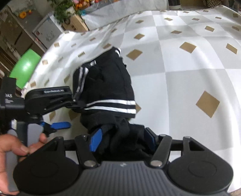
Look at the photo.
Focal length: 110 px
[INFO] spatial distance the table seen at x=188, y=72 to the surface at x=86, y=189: 11.1 inches
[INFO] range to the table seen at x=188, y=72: 9.1 inches
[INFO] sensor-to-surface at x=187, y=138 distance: 3.3 inches
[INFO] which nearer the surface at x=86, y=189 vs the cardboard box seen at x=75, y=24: the surface at x=86, y=189
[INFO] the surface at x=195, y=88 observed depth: 8.1 inches
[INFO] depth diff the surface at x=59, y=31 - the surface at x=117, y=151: 44.6 inches
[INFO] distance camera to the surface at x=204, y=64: 8.7 inches
